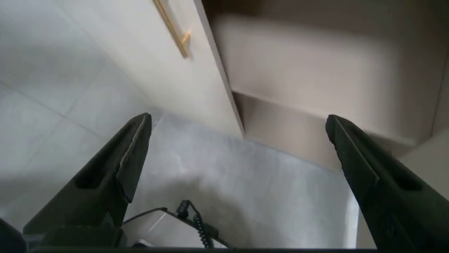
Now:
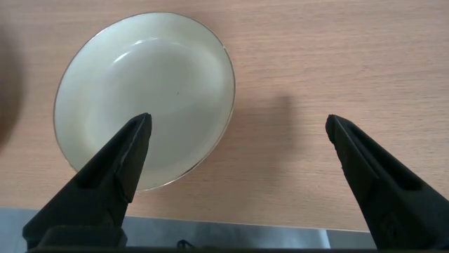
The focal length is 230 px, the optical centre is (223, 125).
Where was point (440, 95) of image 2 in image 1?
out of view
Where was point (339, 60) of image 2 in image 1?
out of view
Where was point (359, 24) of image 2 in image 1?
out of view
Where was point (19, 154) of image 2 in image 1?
out of view
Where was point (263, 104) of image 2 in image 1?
out of view
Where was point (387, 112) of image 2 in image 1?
out of view
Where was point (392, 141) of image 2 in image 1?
out of view
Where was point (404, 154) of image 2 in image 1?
out of view
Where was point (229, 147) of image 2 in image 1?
out of view
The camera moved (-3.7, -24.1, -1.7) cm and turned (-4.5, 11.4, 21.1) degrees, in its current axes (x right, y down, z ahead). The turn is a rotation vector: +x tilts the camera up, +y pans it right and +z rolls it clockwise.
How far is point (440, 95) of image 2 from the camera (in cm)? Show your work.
In image 1: out of view, so can't triangulate
Estimated depth ≈ 17.3 cm
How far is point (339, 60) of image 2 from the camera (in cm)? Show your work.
In image 1: out of view, so can't triangulate
Estimated depth ≈ 19.3 cm
